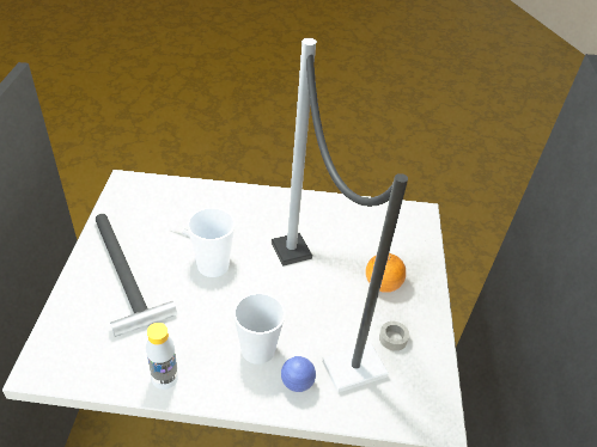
The cup @ 212,250 sits 40.4in from the camera.
The photo places the bottle @ 162,356 at a depth of 33.6in.
With pixel 448,433 set to zero depth, pixel 223,197 sits at 13.9in.
Pixel 31,273 is at a depth of 49.1in.
